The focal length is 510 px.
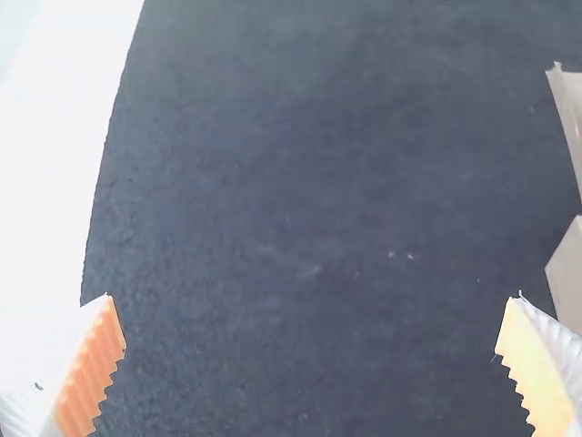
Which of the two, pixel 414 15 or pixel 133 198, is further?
pixel 414 15

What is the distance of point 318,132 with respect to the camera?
19.94 inches

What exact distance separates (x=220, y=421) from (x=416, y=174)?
0.286 m

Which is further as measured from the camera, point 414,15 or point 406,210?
point 414,15

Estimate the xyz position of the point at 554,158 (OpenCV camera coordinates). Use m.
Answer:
(0.255, -0.073, 0.471)

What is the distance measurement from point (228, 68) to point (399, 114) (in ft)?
0.711

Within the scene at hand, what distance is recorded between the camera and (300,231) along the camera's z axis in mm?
444

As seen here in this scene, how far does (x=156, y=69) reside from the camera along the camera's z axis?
0.593 meters

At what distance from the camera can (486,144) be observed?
485 mm

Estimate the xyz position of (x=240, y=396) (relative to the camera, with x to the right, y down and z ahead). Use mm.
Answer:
(-57, 131, 367)

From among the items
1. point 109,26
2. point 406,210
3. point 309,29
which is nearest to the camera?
point 406,210

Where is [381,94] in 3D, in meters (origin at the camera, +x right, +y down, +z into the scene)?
(0.075, -0.147, 0.533)

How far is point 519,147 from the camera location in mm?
481

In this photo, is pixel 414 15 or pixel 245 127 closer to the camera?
pixel 245 127

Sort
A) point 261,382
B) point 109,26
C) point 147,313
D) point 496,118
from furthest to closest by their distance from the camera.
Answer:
point 109,26
point 496,118
point 147,313
point 261,382

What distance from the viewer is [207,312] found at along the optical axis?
0.408 m

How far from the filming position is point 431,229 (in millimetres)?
436

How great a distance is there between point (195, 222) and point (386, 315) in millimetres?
195

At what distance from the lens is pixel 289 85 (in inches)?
21.66

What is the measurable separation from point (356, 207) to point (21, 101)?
21.07 inches

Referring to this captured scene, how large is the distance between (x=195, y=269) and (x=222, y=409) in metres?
0.128

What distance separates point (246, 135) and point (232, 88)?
0.267 feet

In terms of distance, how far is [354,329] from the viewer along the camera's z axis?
392 millimetres
